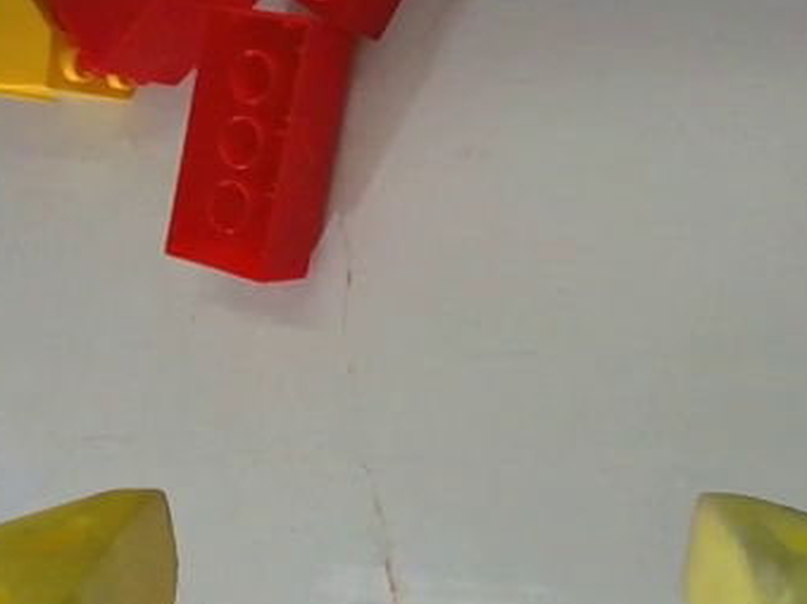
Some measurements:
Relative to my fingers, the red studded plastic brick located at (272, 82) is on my left.
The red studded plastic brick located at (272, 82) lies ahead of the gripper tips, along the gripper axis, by 0.142 metres.
